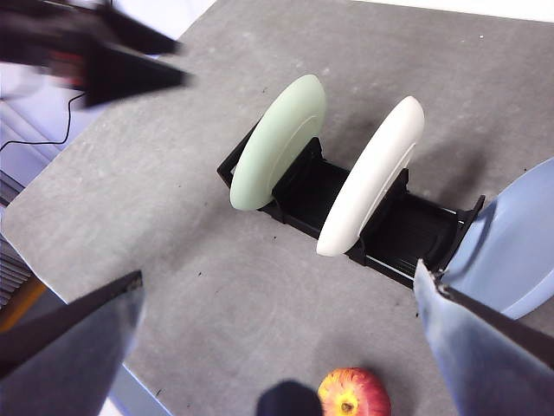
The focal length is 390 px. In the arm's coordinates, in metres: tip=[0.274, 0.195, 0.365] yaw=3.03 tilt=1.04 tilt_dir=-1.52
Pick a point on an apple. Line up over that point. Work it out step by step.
Apple: pixel (351, 392)
Where the gripper would land: below the picture
Error right in the picture ≈ -0.007 m
Error up in the picture ≈ 0.024 m
Picture right, in the arm's axes = (cos(yaw), sin(yaw)) = (cos(3.03), sin(3.03)) = (-0.994, 0.111)
Picture up, in the arm's axes = (-sin(yaw), cos(yaw)) = (-0.111, -0.994)
Move = error right * picture right + error up * picture up = -0.007 * (-0.994, 0.111) + 0.024 * (-0.111, -0.994) = (0.004, -0.025) m
Target = tip + move = (0.274, 0.195) + (0.004, -0.025) = (0.278, 0.170) m
Length of the move = sqrt(0.004^2 + (-0.025)^2) = 0.025 m
Already lined up (within 0.02 m)? 0.025 >= 0.02, so no
